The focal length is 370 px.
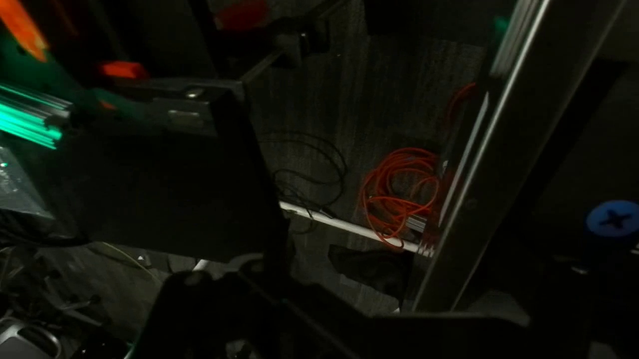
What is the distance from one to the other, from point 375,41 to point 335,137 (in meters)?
0.34

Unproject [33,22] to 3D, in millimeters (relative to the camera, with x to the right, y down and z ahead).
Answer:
(-132, -73, 169)

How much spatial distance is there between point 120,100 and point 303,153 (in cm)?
105.4

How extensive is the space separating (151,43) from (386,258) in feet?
4.34

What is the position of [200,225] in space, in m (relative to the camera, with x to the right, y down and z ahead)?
(-0.101, 0.037, 0.308)

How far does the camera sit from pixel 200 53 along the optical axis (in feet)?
0.62

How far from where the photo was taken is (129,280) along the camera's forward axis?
242.3 cm

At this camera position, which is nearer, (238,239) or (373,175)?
(238,239)

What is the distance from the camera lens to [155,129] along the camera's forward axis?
0.24 metres

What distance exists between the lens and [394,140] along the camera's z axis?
1101 mm

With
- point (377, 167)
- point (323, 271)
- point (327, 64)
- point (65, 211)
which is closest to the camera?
point (65, 211)

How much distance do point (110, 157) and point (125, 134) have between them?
39 millimetres

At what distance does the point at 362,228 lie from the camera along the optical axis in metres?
1.38

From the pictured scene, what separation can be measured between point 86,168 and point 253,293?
266mm

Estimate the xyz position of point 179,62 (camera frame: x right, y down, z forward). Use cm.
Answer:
(-7.6, -6.4, 19.6)

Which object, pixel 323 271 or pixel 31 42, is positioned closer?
pixel 31 42

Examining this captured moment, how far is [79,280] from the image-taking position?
2.77 meters

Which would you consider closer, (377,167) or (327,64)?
(327,64)

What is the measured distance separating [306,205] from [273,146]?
10.85 inches

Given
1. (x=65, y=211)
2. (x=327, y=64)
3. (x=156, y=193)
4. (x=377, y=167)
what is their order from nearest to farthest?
(x=156, y=193) → (x=65, y=211) → (x=327, y=64) → (x=377, y=167)

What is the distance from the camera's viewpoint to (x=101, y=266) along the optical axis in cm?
243.0

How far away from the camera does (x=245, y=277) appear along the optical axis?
110 millimetres

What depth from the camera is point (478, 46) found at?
33.39 inches
